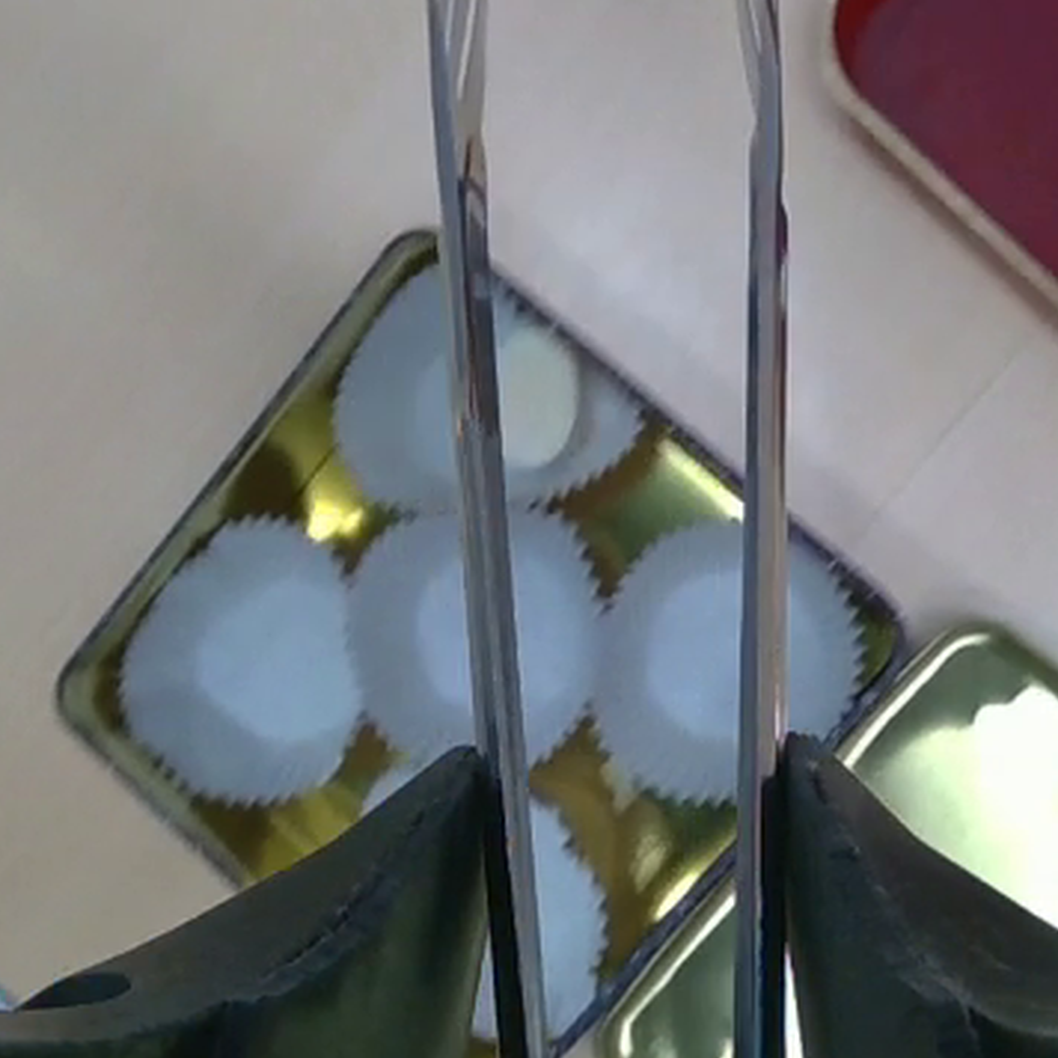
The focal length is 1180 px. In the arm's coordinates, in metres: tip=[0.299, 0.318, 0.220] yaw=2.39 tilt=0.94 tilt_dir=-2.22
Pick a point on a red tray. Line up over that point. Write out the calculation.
Red tray: pixel (1005, 52)
Where the gripper would land: (751, 727)
Error right in the image ~ 0.073 m
Error up in the image ~ 0.186 m
Image right, in the arm's axes = (cos(yaw), sin(yaw)) = (cos(2.39), sin(2.39)) = (-0.731, 0.683)
Image up, in the arm's axes = (-sin(yaw), cos(yaw)) = (-0.683, -0.731)
Move = error right * image right + error up * image up = 0.073 * (-0.731, 0.683) + 0.186 * (-0.683, -0.731) = (-0.180, -0.086) m
New position = tip + move = (0.299, 0.318) + (-0.180, -0.086) = (0.119, 0.232) m
Distance to move = sqrt((-0.180)**2 + (-0.086)**2) = 0.199 m
Already lined up (within 0.02 m)? 0.199 >= 0.02, so no
